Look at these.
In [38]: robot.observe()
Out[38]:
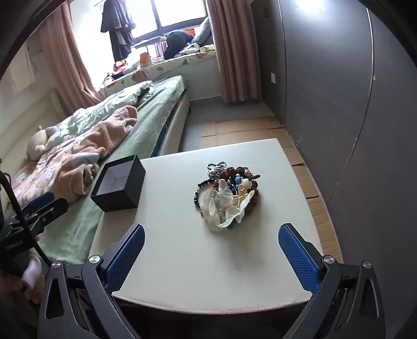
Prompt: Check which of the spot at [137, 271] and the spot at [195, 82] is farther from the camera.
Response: the spot at [195, 82]

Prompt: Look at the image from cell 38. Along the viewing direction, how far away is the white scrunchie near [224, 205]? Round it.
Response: 25 cm

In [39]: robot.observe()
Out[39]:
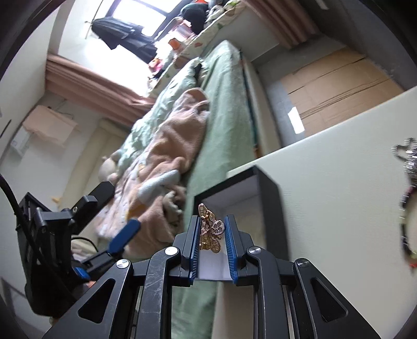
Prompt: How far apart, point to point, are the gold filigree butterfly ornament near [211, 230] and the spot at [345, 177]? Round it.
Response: 15 cm

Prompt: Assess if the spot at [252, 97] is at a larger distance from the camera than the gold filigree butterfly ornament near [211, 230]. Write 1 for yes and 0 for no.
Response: 1

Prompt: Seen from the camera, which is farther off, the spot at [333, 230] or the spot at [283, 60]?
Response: the spot at [283, 60]

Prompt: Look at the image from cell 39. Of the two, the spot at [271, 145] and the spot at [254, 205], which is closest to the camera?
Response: the spot at [254, 205]

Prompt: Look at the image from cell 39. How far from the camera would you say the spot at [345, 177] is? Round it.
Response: 13 cm

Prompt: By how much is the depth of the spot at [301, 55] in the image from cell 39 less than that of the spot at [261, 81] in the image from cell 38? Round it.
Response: 59 cm

